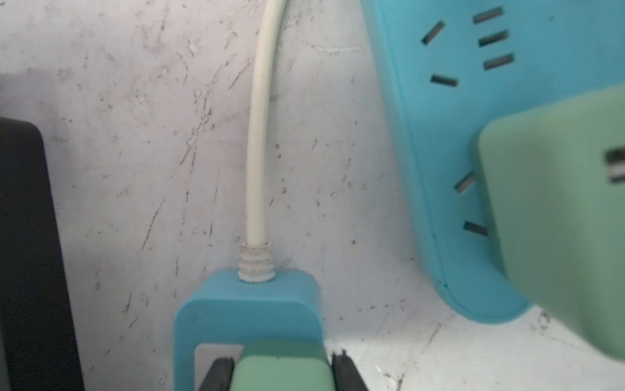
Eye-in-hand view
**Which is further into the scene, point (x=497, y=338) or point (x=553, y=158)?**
Point (x=497, y=338)

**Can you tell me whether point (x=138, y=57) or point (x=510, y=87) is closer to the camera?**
Point (x=510, y=87)

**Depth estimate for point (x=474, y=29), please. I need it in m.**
0.097 metres

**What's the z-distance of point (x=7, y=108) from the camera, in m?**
0.129 metres

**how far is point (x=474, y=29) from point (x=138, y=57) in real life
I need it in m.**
0.124 metres

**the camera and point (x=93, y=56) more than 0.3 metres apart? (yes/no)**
No

